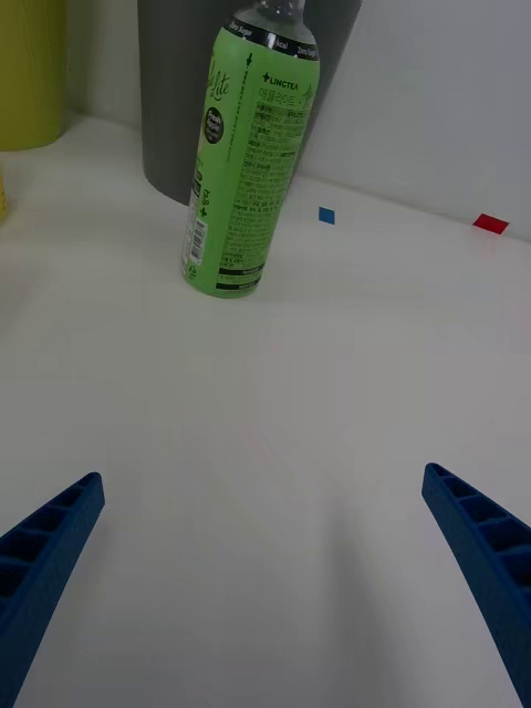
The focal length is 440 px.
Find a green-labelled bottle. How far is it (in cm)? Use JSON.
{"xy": [249, 154], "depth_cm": 25.4}
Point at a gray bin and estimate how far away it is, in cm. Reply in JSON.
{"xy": [177, 89], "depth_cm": 35.9}
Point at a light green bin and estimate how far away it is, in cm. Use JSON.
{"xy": [31, 73], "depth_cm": 38.8}
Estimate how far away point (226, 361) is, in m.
0.283
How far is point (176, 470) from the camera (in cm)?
21.7
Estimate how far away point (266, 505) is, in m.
0.216
